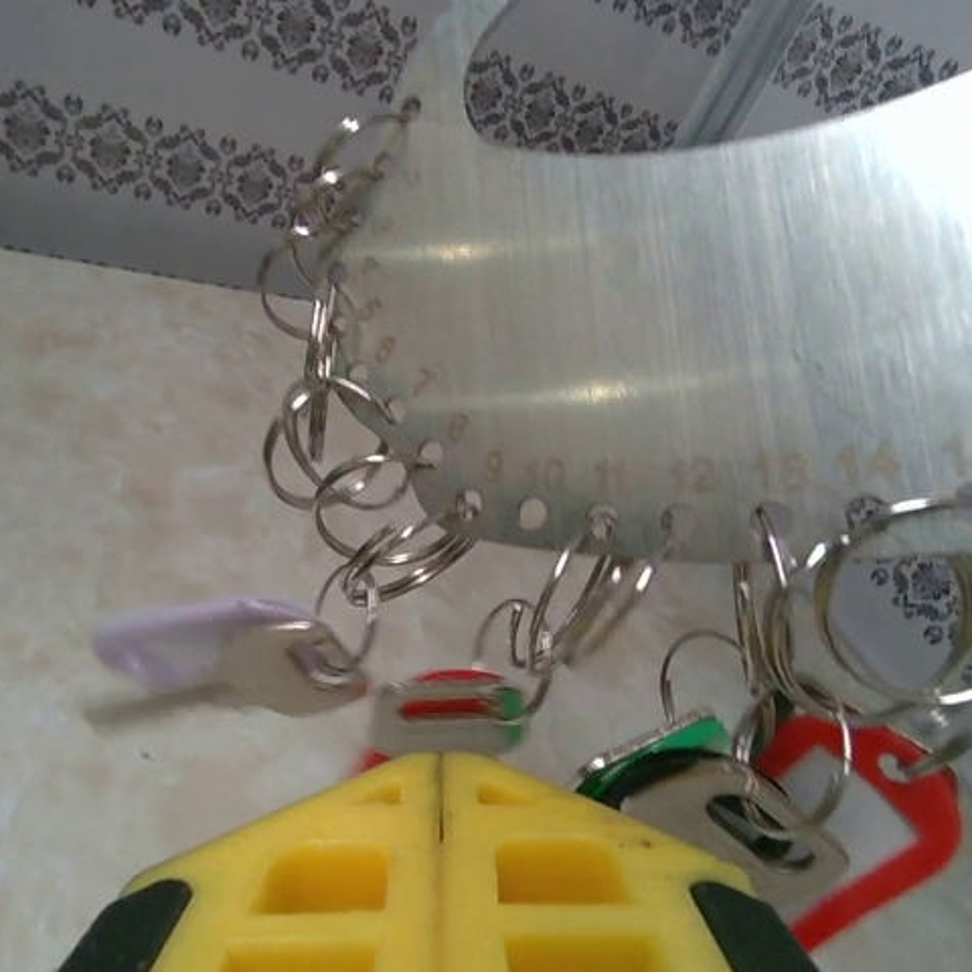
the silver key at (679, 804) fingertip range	2.8 cm
